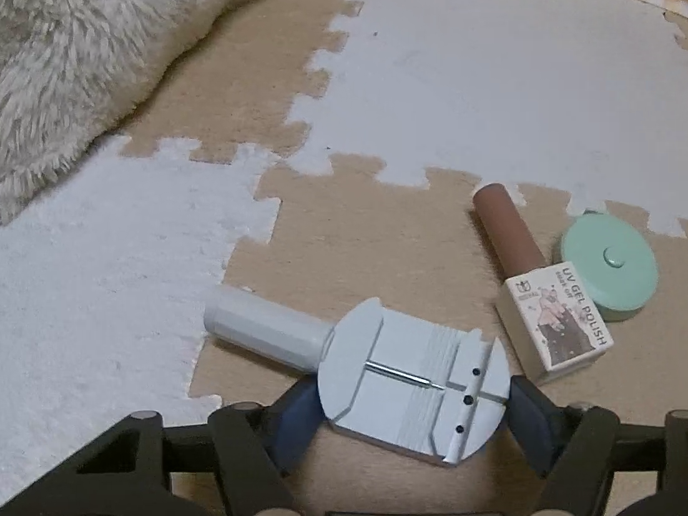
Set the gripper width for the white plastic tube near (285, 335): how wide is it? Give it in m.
0.019 m
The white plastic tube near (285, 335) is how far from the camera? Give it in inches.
6.0 in
